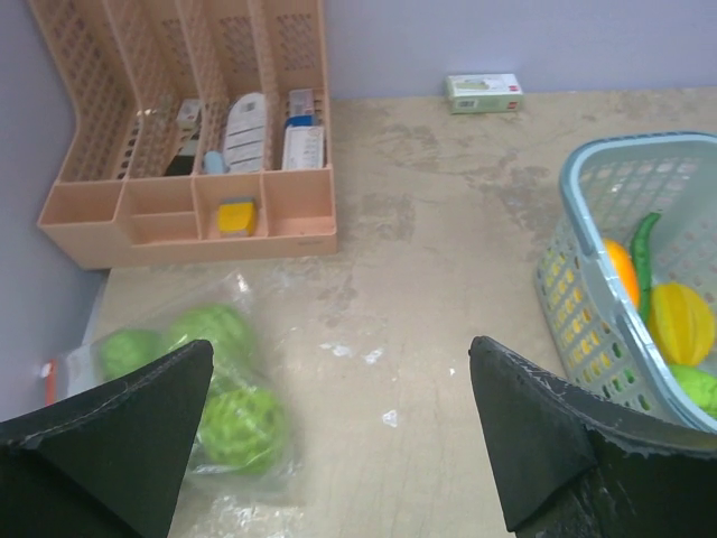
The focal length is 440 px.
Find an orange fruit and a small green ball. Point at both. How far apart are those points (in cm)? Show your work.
Orange fruit: at (621, 258), depth ≈ 47.3 cm
Small green ball: at (242, 426), depth ≈ 36.5 cm
Difference in the image plane ≈ 41.0 cm
Depth difference = 47.3 − 36.5 = 10.8 cm
Total distance = √(difference in the image plane² + depth difference²) = √(41.0² + 10.8²) = 42.4 cm
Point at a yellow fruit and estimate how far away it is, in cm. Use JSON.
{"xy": [680, 324], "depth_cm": 44.9}
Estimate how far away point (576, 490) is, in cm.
7.8
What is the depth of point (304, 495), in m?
0.412
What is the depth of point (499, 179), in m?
0.627
